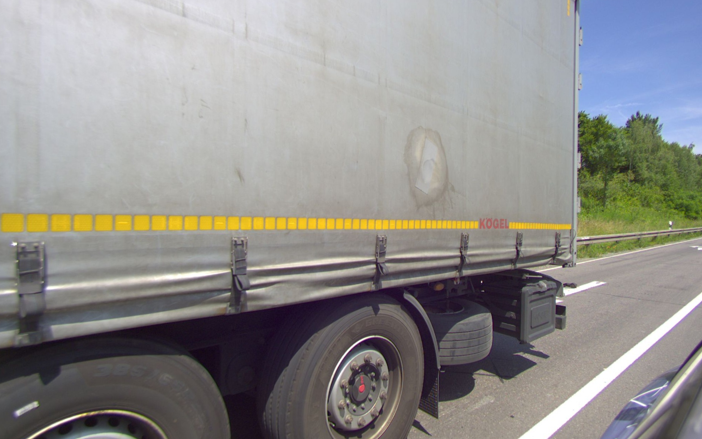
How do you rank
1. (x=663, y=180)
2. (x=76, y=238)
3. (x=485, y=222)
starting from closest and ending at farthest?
(x=76, y=238) → (x=485, y=222) → (x=663, y=180)

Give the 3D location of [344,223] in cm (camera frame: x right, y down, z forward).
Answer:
(-3, 2, 195)

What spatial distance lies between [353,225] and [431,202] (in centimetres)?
45

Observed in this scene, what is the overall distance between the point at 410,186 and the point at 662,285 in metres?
9.61

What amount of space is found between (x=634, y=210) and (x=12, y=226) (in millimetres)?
49556

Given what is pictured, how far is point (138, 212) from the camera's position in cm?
123

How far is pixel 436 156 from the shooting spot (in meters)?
2.14

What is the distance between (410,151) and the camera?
183 centimetres

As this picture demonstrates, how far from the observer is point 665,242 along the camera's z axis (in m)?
23.1

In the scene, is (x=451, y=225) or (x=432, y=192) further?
(x=451, y=225)

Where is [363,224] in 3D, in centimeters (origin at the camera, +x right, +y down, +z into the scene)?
(7, 3, 204)

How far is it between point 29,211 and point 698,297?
9.76m

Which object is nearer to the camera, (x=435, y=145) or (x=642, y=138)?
(x=435, y=145)

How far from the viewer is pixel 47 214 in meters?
1.08

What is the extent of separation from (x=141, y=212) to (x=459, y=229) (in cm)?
185

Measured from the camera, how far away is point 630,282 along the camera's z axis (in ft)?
28.7

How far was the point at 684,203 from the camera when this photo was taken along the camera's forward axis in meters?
56.9

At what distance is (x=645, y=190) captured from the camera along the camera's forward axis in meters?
53.4

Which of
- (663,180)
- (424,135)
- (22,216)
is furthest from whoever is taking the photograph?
(663,180)

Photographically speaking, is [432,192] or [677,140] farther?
[677,140]

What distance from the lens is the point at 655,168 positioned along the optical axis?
57.6 m

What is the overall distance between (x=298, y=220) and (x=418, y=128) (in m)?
0.78

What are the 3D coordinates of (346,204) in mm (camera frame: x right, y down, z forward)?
(-19, -62, 1650)
